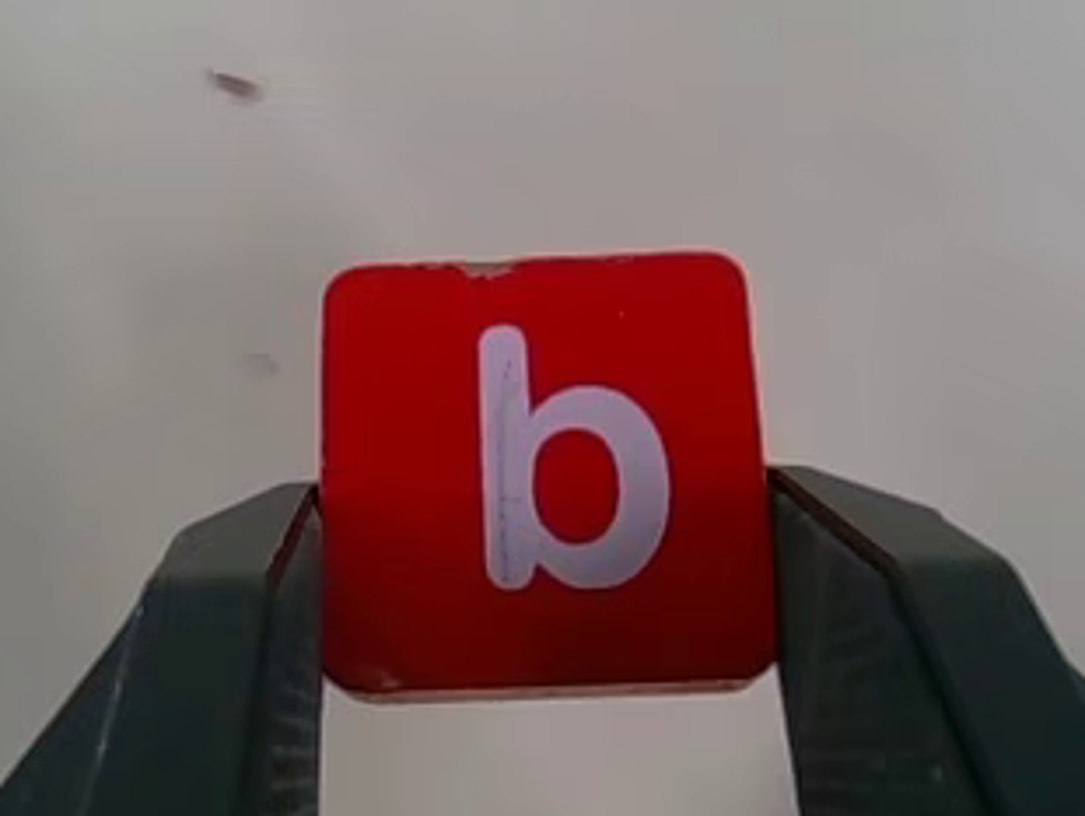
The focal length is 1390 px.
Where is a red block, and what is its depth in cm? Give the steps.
Pixel: (544, 464)
Edge pixels: (323, 484), (760, 466)
Apparent span = √((760 - 323)² + (484 - 466)²) = 437 px
Physical span ≈ 3.1 cm
Depth = focal length · physical span / apparent span = 1390 · 3.1 / 437 = 9.9 cm
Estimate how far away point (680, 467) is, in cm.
9.8
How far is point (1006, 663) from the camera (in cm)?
6.9
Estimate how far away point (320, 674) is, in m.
0.092
